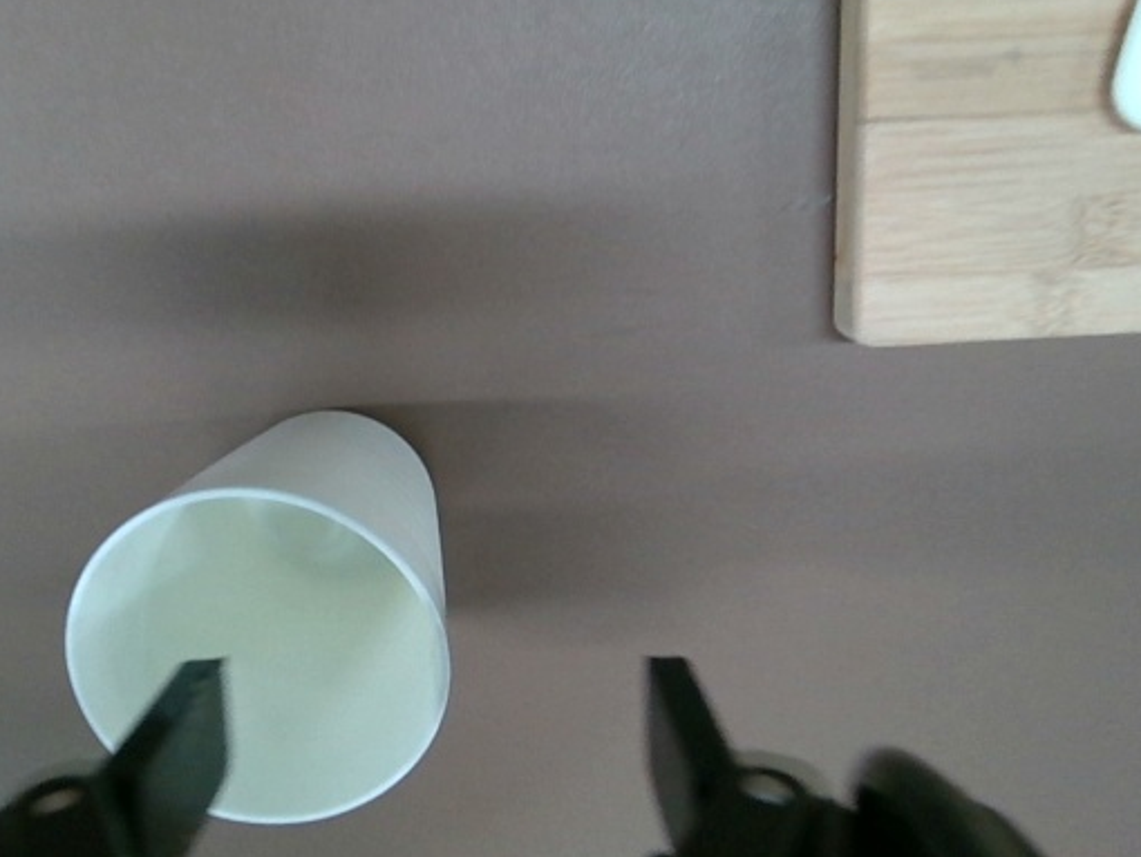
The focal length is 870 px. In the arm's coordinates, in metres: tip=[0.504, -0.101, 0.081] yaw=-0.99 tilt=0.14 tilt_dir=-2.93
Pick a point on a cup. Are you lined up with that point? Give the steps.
Cup: at (291, 564)
Spot straight below the gripper: (437, 647)
Offset right in the image ≈ -0.048 m
Offset up in the image ≈ -0.015 m (as if seen from straight overhead; perspective puts the point's pixel above the landing spot)
Image right, in the arm's axes = (cos(yaw), sin(yaw)) = (cos(-0.99), sin(-0.99)) = (0.549, -0.836)
Image up, in the arm's axes = (-sin(yaw), cos(yaw)) = (0.836, 0.549)
Move = offset right × image right + offset up × image up = -0.048 × (0.549, -0.836) + (-0.015) × (0.836, 0.549) = (-0.039, 0.032) m
Target = tip + move = (0.504, -0.101) + (-0.039, 0.032) = (0.465, -0.069) m
Length of the move = √((-0.039)² + 0.032²) = 0.050 m
Lined up (within 0.02 m)? 0.050 ≥ 0.02, so no
